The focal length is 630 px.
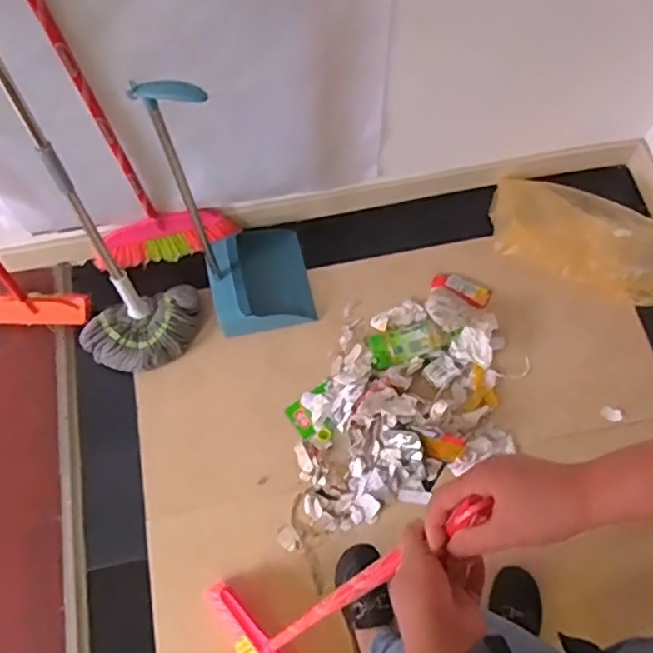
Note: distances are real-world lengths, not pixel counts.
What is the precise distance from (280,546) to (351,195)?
84.7 centimetres

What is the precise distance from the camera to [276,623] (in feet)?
4.222

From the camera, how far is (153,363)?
1448 millimetres

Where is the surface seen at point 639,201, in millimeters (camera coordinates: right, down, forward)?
(806, -321, 1635)

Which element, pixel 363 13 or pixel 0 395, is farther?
pixel 0 395

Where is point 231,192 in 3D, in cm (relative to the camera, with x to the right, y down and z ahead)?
(-22.7, -31.8, 150.7)

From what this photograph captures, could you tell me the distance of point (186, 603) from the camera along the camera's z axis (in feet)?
4.183

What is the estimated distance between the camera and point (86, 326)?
1.444 meters

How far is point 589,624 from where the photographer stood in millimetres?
1183

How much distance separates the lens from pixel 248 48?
3.886 feet

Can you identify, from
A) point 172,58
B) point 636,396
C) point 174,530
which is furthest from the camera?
point 636,396

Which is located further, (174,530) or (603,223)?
(603,223)

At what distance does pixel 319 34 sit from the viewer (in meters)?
1.192

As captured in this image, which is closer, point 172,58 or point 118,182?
point 172,58

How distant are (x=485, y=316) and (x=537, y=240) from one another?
271 mm

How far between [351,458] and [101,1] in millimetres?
975

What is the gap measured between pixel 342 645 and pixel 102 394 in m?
0.738

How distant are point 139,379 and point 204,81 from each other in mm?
662

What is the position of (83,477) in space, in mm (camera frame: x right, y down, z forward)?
(-518, 322, 1352)

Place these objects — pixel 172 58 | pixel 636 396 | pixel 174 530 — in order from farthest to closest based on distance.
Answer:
pixel 636 396
pixel 174 530
pixel 172 58

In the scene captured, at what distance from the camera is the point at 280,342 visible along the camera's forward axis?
147.9cm

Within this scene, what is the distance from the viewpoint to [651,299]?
1.455 metres

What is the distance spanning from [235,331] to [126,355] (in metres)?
0.250
